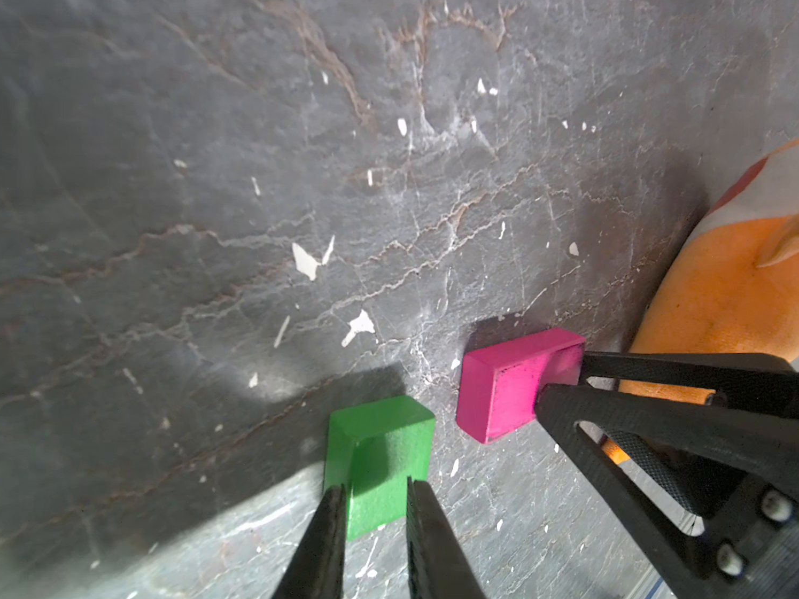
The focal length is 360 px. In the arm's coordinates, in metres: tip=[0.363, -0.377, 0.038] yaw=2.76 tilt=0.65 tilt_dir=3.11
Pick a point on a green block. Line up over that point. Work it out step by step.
Green block: at (379, 443)
Going straight down, the gripper lands at: (371, 502)
Gap right in the picture: about 0.002 m
Gap up in the picture: about 0.016 m
Picture right, in the arm's axes = (cos(yaw), sin(yaw)) = (cos(2.76), sin(2.76)) = (-0.928, 0.372)
Picture up, in the arm's axes = (-sin(yaw), cos(yaw)) = (-0.372, -0.928)
Move = gap right * picture right + gap up * picture up = 0.002 * (-0.928, 0.372) + 0.016 * (-0.372, -0.928) = (-0.008, -0.014) m
Goal = tip + move = (0.363, -0.377) + (-0.008, -0.014) = (0.355, -0.391) m
Distance to move = sqrt((-0.008)^2 + (-0.014)^2) = 0.016 m
Lined up before moving (within 0.02 m)? 0.016 < 0.02, so yes
